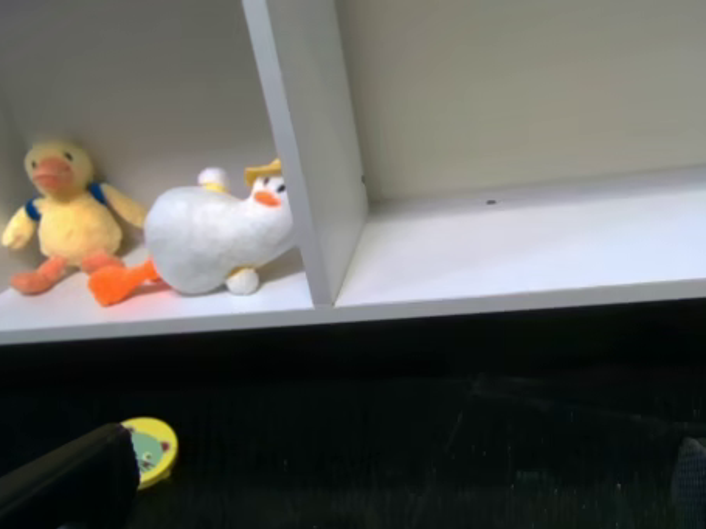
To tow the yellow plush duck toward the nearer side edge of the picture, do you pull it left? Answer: Yes.
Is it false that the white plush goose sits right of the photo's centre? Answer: Yes.
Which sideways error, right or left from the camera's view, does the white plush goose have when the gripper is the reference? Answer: Left.
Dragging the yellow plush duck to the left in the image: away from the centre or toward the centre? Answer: Away from the centre.
